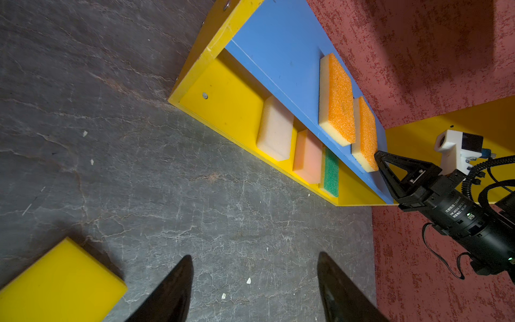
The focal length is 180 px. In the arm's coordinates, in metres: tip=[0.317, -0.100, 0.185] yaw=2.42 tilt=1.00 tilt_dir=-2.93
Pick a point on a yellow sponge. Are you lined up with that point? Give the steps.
Yellow sponge: pixel (55, 281)
Spot straight below the gripper: (154, 237)
Error right in the picture ≈ -0.076 m
Error up in the picture ≈ -0.024 m
Picture right, in the arm's axes = (cos(yaw), sin(yaw)) = (cos(2.42), sin(2.42)) = (-0.751, 0.661)
Picture up, in the arm's axes = (-sin(yaw), cos(yaw)) = (-0.661, -0.751)
Move = error right × picture right + error up × picture up = -0.076 × (-0.751, 0.661) + (-0.024) × (-0.661, -0.751) = (0.073, -0.032) m
Goal = tip + move = (0.317, -0.100) + (0.073, -0.032) = (0.390, -0.132) m
Length of the move = √(0.073² + (-0.032)²) = 0.080 m
Lined up (within 0.02 m)? 0.080 ≥ 0.02, so no
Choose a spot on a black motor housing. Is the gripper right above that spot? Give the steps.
Black motor housing: pixel (456, 211)
Spot straight below the gripper: (154, 237)
Error right in the picture ≈ 0.324 m
Error up in the picture ≈ 0.025 m
Picture right, in the arm's axes = (cos(yaw), sin(yaw)) = (cos(2.42), sin(2.42)) = (-0.751, 0.661)
Picture up, in the arm's axes = (-sin(yaw), cos(yaw)) = (-0.661, -0.751)
Move = error right × picture right + error up × picture up = 0.324 × (-0.751, 0.661) + 0.025 × (-0.661, -0.751) = (-0.260, 0.195) m
Goal = tip + move = (0.317, -0.100) + (-0.260, 0.195) = (0.057, 0.095) m
Length of the move = √((-0.260)² + 0.195²) = 0.325 m
Lined up (within 0.02 m)? 0.325 ≥ 0.02, so no
